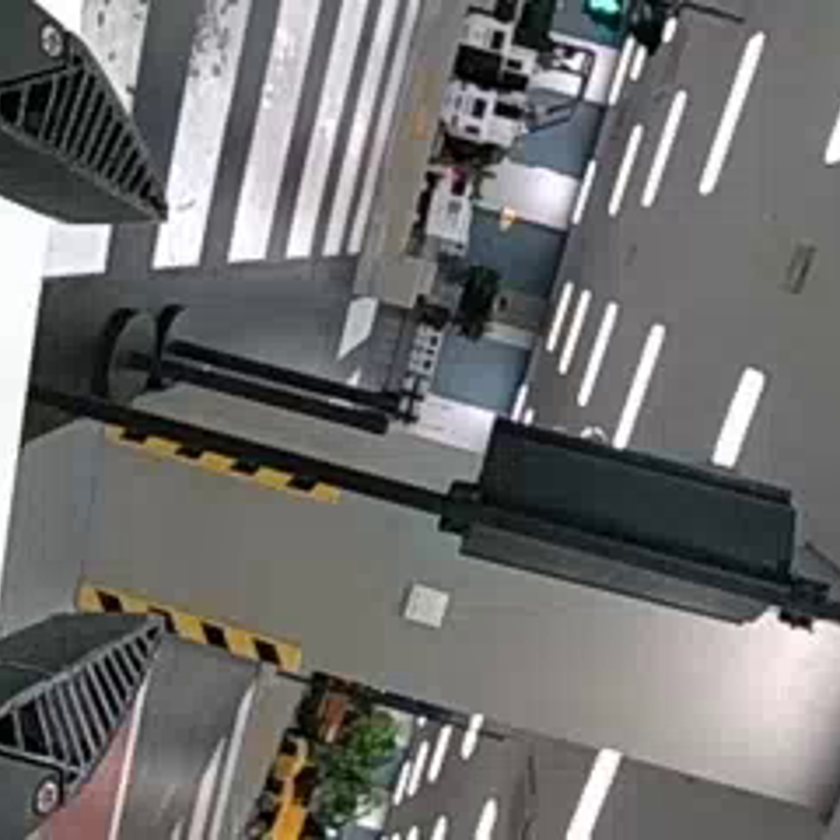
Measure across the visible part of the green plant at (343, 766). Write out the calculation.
Physical size ≈ 63.8 cm
Edge pixels: (318, 763), (377, 771)
Size in the image = √((377 − 318)² + (771 − 763)²) = 60 px
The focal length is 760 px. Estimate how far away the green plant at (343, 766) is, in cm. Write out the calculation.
Distance from the camera = focal length × physical size ÷ size in the image = 760 × 63.8 ÷ 60 = 808.1 cm
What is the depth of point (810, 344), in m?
3.718
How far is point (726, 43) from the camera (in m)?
6.981
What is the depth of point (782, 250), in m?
4.409
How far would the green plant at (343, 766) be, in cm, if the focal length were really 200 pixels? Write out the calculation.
Distance from the camera = focal length × physical size ÷ size in the image = 200 × 63.8 ÷ 60 = 212.7 cm
